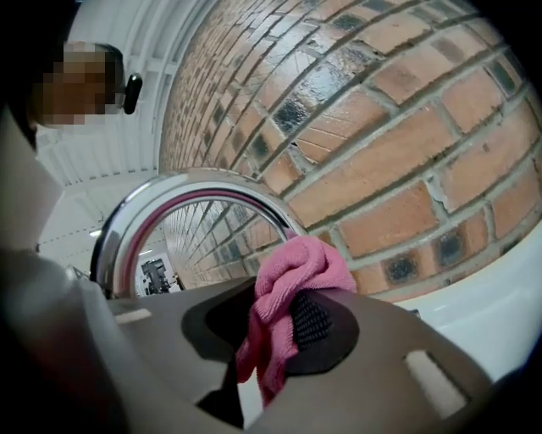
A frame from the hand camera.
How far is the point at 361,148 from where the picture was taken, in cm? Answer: 11.3 cm or so.
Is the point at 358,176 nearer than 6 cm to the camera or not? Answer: No.
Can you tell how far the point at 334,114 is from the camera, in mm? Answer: 119 mm.
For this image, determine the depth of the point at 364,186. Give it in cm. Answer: Looks like 12.1 cm.
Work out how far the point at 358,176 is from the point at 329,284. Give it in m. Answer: That's roughly 0.116 m.
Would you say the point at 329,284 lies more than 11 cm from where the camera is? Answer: No.
